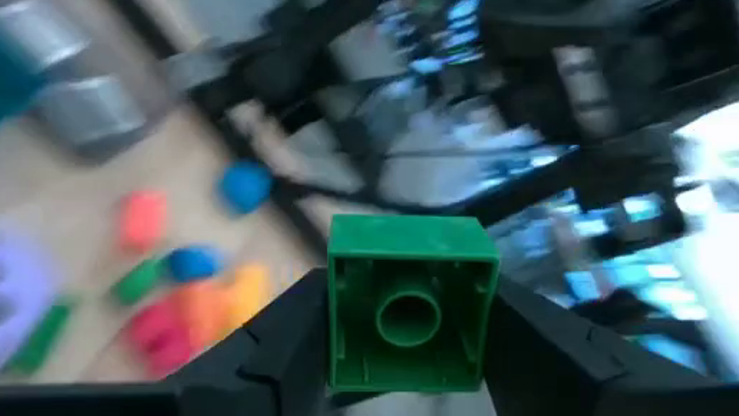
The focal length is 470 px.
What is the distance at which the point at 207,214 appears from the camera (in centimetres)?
59.7

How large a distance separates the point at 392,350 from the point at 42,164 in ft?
1.504

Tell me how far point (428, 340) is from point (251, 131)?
696 mm

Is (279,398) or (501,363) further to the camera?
(501,363)

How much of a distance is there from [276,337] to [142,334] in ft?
1.345

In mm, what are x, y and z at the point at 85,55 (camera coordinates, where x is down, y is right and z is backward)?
(-174, -324, -512)

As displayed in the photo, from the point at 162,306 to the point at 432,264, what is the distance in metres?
0.422

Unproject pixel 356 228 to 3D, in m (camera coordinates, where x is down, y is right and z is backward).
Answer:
(0.004, -0.003, -0.099)

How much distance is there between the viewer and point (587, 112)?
0.810 feet

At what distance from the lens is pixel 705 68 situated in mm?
246

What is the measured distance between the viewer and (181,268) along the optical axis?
487 millimetres

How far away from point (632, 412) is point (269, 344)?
0.153 ft

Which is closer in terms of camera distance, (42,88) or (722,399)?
(722,399)

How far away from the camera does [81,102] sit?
0.471 meters

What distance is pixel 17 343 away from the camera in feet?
0.899

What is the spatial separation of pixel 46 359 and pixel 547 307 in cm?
40.0

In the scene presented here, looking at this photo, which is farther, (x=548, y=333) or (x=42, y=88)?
(x=42, y=88)

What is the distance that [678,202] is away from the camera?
25.9cm

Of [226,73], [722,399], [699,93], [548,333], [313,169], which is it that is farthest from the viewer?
[313,169]

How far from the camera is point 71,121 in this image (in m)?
0.448

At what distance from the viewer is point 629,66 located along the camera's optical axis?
0.797 ft

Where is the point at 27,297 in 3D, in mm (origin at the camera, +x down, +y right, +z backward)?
(57, -218, -287)

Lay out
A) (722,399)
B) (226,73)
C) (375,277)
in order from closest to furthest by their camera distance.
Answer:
(722,399), (375,277), (226,73)
